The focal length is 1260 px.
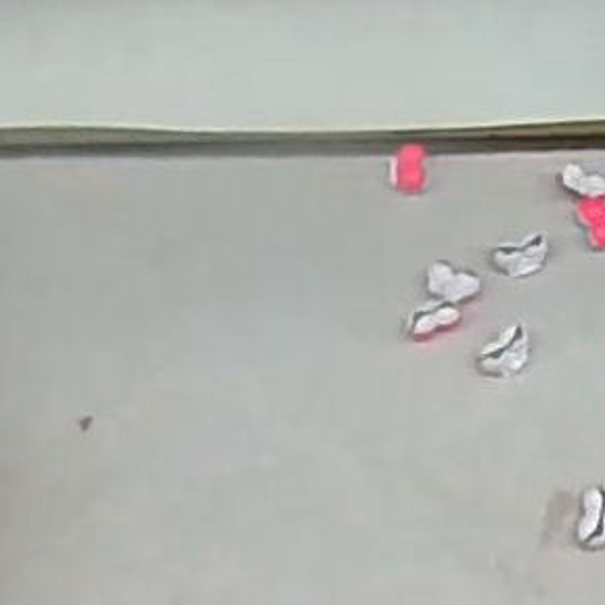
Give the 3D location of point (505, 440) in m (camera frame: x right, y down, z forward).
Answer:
(0.050, 0.034, 0.310)

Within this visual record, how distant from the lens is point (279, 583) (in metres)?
0.297

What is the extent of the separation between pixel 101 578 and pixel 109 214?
10.2 cm

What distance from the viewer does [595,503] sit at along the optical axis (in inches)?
11.54

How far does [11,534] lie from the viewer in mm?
311

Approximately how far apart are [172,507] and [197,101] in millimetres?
197

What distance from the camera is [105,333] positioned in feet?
1.098

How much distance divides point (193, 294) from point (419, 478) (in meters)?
0.079

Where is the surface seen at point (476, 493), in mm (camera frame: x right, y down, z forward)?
(42, 46, 304)

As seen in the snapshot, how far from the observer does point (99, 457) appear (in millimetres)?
319

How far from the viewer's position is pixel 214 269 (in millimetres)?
339

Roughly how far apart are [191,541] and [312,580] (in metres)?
0.031

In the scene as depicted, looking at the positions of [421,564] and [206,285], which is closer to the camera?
[421,564]

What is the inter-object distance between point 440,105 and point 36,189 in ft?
0.577

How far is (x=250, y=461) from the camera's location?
1.027 ft

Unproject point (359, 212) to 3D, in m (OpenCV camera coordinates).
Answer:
(0.015, -0.025, 0.342)

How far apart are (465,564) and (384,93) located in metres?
0.230

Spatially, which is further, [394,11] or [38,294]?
[394,11]

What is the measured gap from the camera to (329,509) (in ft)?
0.999

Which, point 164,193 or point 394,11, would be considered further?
point 394,11

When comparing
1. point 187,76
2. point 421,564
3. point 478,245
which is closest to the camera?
point 421,564

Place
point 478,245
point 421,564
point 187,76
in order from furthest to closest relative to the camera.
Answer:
point 187,76, point 478,245, point 421,564

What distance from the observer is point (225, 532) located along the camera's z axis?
304 mm
